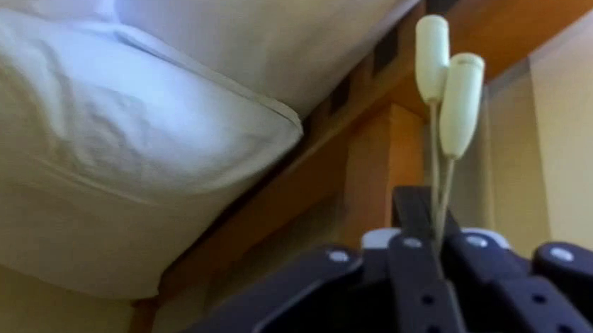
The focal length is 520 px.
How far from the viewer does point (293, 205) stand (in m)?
0.72

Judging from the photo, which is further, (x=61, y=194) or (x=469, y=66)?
(x=61, y=194)

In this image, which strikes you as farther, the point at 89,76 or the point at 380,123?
the point at 89,76

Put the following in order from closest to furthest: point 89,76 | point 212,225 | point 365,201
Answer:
point 365,201 → point 89,76 → point 212,225

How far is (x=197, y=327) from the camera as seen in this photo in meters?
0.10

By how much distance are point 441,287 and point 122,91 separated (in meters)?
0.57

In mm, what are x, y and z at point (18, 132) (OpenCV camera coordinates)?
(-322, -40, 622)

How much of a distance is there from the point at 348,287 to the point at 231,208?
29.24 inches

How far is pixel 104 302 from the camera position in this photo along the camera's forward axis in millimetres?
1290

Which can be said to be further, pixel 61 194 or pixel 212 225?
pixel 212 225

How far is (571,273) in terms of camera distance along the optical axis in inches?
4.39

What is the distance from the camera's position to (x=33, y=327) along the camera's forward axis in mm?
1173

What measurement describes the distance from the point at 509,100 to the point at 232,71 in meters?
0.34

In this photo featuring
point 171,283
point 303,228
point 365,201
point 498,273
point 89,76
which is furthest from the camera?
point 171,283

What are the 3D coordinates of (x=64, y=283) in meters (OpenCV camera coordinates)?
(-0.430, 0.218, 0.995)

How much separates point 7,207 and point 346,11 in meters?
0.58

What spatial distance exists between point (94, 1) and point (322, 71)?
0.895ft

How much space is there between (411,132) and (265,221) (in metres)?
0.34

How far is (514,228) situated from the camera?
1.496 feet

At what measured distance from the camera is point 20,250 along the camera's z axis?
901 mm

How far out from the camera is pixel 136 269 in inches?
37.73

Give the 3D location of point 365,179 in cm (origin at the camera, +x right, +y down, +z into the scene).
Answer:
(6.6, 1.3, 49.2)

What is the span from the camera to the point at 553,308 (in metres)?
0.09
